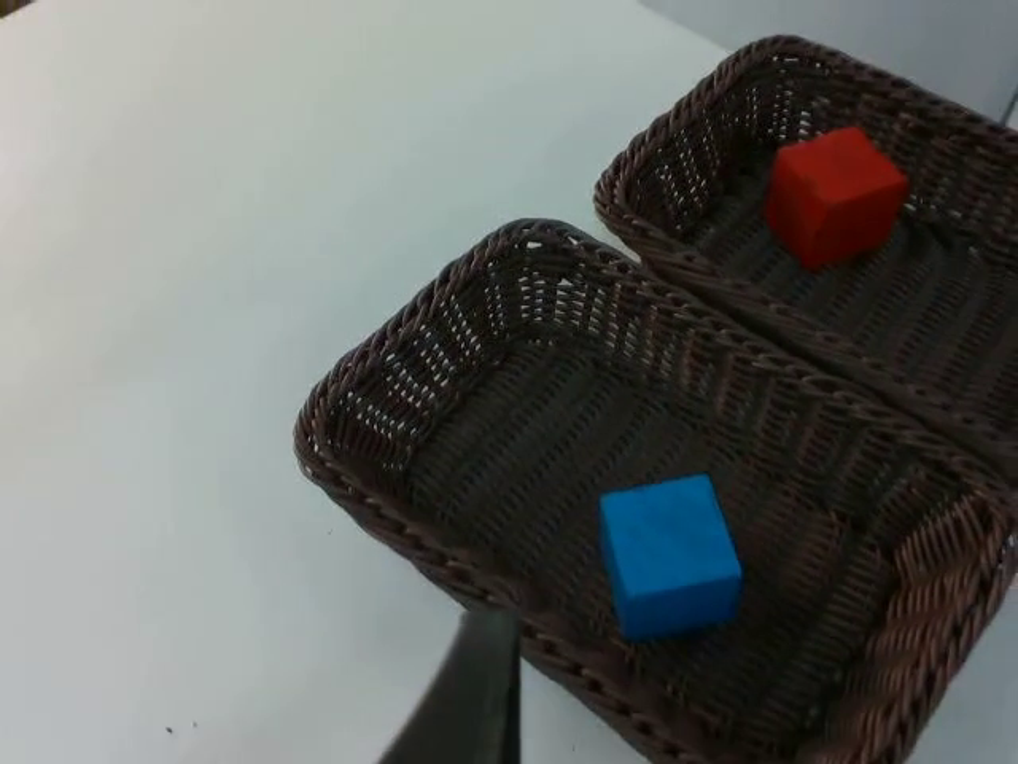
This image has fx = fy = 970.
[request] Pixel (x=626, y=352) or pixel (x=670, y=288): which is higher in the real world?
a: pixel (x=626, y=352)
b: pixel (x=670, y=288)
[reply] b
